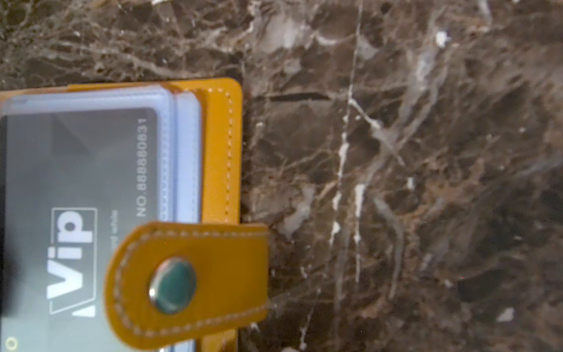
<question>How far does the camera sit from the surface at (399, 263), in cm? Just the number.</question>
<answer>9.6</answer>
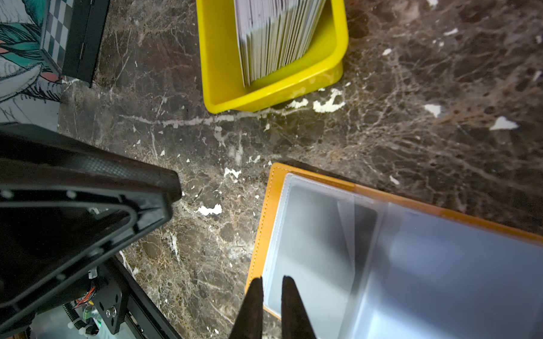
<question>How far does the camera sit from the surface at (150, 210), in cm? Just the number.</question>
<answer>8.7</answer>
